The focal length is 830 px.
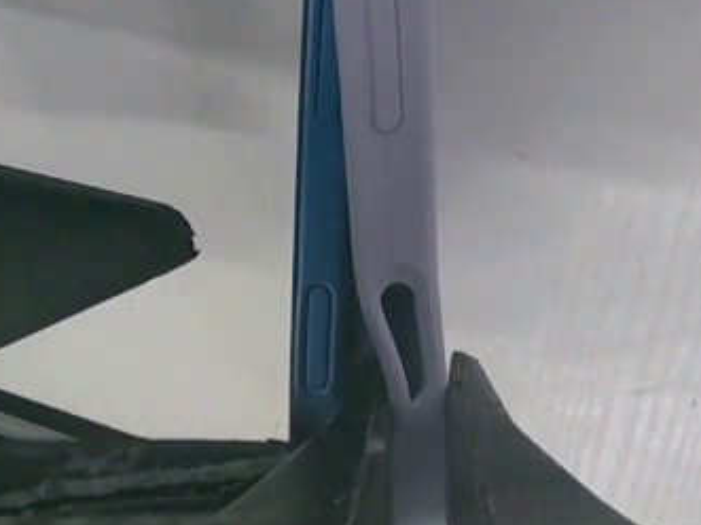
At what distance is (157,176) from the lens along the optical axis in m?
0.221

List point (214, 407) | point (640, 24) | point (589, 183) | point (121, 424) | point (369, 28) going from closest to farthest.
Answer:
point (369, 28), point (640, 24), point (589, 183), point (214, 407), point (121, 424)

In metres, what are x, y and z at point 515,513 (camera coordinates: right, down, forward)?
(0.016, 0.024, 0.077)

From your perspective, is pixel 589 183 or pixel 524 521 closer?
pixel 524 521

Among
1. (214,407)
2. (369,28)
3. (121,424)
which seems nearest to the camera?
(369,28)

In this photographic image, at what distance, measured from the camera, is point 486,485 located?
8.5 cm

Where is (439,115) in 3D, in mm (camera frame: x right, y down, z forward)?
(20, -33, 182)

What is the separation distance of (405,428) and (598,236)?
84mm

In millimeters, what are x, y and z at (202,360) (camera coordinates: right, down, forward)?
(-44, 29, 252)

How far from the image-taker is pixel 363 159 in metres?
0.109

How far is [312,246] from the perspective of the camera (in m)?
0.119

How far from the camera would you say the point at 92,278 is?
0.177 m

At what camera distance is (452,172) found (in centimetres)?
18.8

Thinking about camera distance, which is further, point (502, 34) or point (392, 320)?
point (502, 34)

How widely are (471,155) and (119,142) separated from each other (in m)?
0.094

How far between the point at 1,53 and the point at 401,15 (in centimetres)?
15.4

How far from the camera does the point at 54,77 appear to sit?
0.217 meters

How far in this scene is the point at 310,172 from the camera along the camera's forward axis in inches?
4.53

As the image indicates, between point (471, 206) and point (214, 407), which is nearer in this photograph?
point (471, 206)

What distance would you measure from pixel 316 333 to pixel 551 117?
0.080 m

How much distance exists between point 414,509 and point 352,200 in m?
0.047

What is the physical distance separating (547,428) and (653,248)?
63 mm

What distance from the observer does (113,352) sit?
266 millimetres
